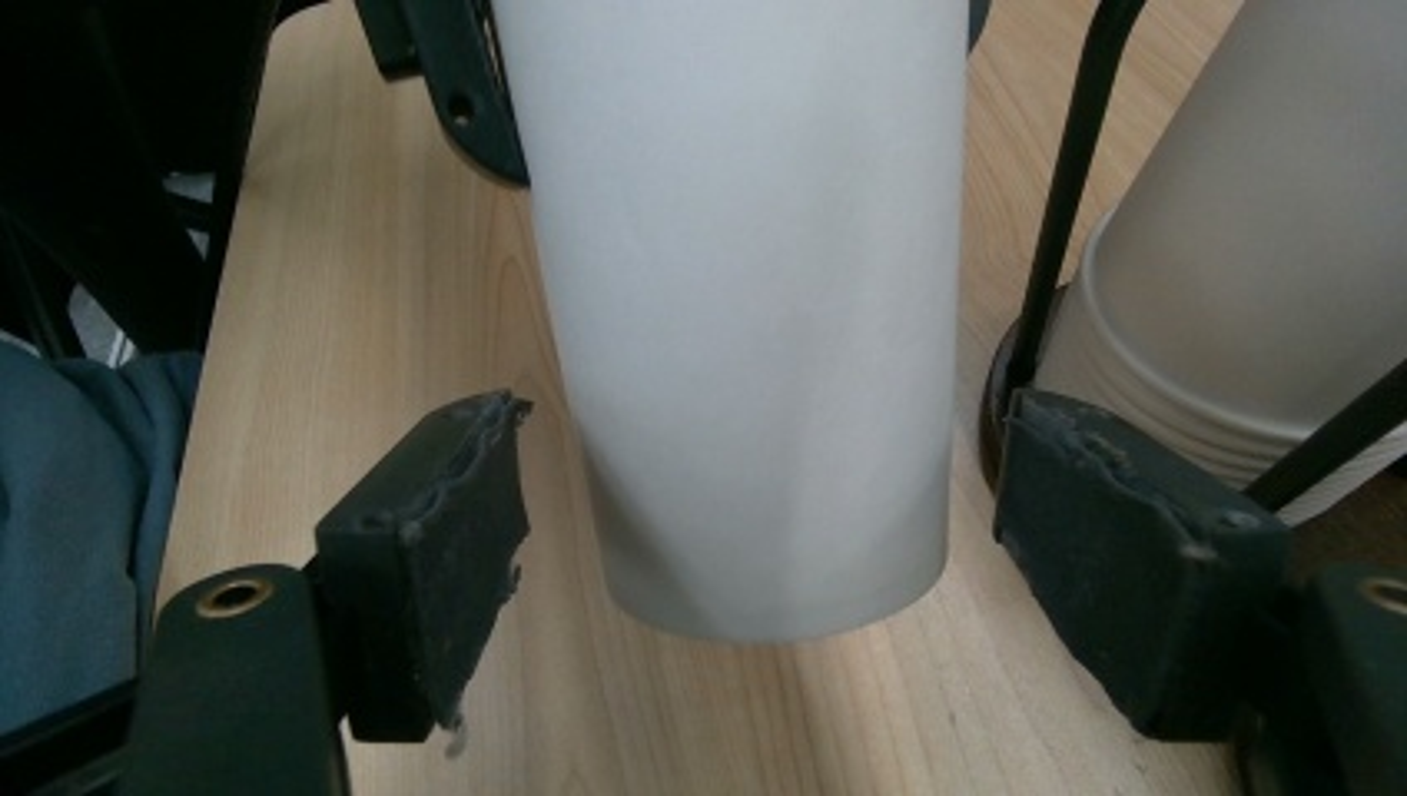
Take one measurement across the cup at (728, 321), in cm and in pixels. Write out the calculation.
Physical size: about 5.8 cm
Opposite edges: (552, 321), (954, 321)
Size in pixels = 954 - 552 = 402 px
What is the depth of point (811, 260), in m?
0.090
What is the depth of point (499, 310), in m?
0.269
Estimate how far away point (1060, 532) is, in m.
0.083
